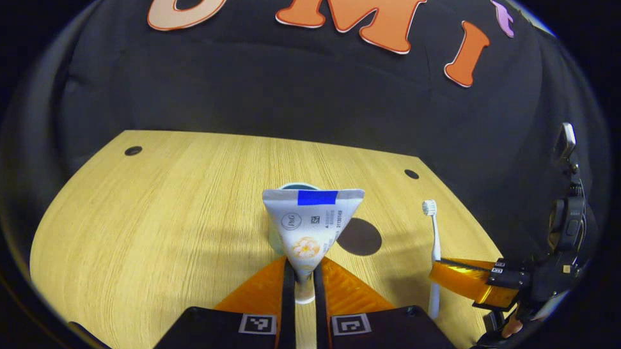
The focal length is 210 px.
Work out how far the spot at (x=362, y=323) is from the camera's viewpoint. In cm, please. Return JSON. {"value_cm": 6.2}
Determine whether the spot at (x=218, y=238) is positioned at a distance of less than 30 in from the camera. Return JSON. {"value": true}
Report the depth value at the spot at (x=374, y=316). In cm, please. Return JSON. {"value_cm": 6.5}
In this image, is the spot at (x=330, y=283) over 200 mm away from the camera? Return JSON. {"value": false}
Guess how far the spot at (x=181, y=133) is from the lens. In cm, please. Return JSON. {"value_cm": 55.0}
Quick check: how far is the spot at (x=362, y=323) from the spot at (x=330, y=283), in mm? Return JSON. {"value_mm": 46}
